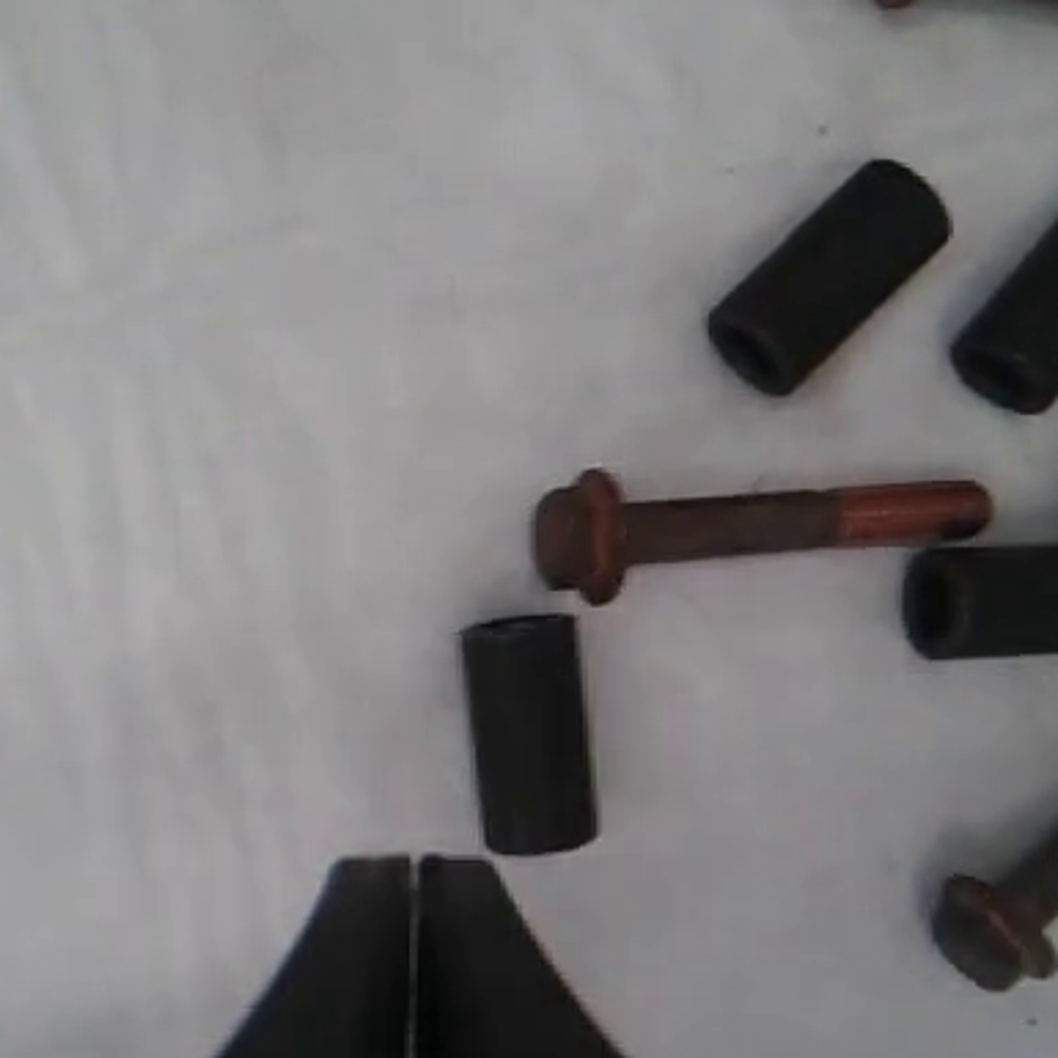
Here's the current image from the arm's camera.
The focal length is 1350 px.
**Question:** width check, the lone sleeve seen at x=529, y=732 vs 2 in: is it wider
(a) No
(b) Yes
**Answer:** a

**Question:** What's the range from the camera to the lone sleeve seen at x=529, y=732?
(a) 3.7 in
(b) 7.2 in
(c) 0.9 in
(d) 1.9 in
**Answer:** b

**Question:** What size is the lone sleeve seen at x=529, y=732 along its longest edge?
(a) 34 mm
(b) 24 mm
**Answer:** a

